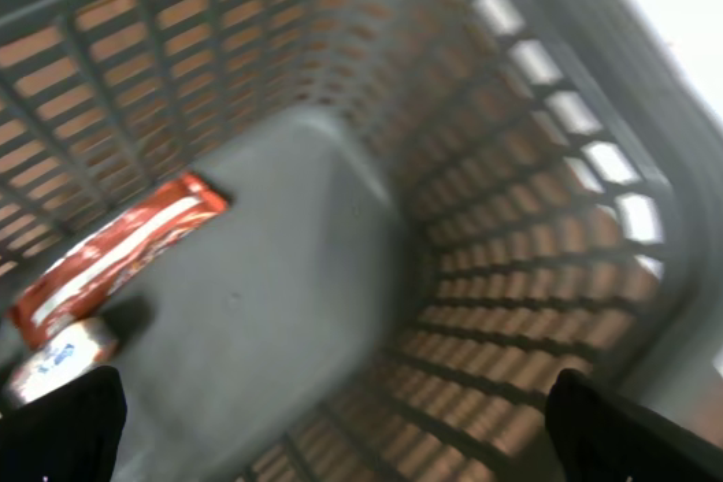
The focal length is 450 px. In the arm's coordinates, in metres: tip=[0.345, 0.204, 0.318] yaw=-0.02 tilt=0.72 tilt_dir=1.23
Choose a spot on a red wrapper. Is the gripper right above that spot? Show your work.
Red wrapper: at (103, 262)
Spot straight below the gripper: (237, 348)
Gap right in the picture ≈ -0.104 m
Gap up in the picture ≈ 0.064 m
Picture right, in the arm's axes = (cos(yaw), sin(yaw)) = (cos(-0.02), sin(-0.02)) = (1.000, -0.020)
Picture up, in the arm's axes = (-sin(yaw), cos(yaw)) = (0.020, 1.000)
Move = gap right × picture right + gap up × picture up = -0.104 × (1.000, -0.020) + 0.064 × (0.020, 1.000) = (-0.103, 0.066) m
Goal = tip + move = (0.345, 0.204) + (-0.103, 0.066) = (0.242, 0.270) m
Length of the move = √((-0.103)² + 0.066²) = 0.122 m
Lined up (within 0.02 m)? 0.122 ≥ 0.02, so no
